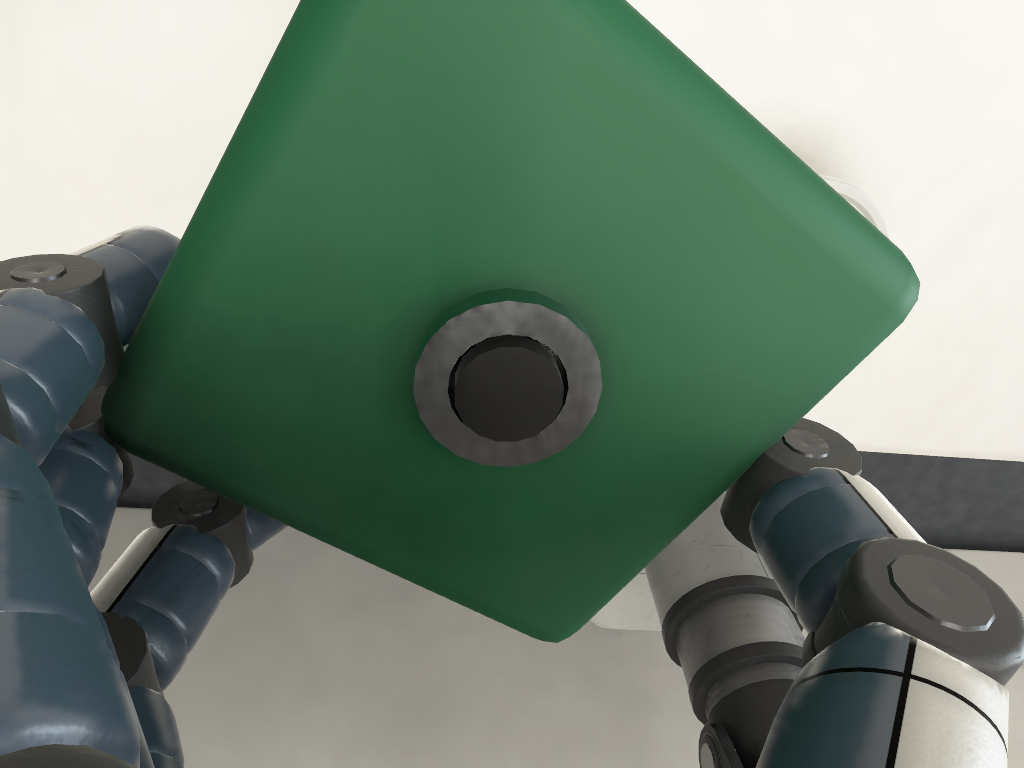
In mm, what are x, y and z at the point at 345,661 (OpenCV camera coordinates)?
(-323, 538, 1260)

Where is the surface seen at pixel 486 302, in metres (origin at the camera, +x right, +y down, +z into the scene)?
(-0.004, -0.011, 0.090)

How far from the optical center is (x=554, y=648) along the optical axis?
1336mm

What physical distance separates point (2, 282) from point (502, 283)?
69mm

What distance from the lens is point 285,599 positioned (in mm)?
1366

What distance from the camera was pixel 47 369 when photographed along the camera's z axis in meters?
0.079

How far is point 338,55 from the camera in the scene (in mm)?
78

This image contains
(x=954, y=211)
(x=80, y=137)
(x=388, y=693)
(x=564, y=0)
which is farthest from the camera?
(x=388, y=693)

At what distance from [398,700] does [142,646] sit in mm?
1247

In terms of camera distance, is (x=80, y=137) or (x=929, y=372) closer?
(x=80, y=137)

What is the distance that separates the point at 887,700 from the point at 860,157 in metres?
0.380

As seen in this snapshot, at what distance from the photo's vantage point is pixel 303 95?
0.264 feet

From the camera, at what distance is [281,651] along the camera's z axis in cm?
126.3

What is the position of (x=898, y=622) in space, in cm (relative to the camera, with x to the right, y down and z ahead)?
(4.8, 3.0, 8.1)

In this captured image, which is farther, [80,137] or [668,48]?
[80,137]

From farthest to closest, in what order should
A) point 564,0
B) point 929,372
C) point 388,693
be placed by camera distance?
point 388,693 > point 929,372 > point 564,0

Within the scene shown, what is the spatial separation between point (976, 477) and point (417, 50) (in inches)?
80.33

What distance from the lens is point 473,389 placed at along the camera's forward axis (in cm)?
9.3

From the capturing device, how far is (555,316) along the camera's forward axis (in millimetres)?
91

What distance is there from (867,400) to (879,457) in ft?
4.484

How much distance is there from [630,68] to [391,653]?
1.357 metres

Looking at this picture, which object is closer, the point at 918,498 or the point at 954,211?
the point at 954,211

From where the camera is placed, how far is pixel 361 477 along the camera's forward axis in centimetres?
10.8
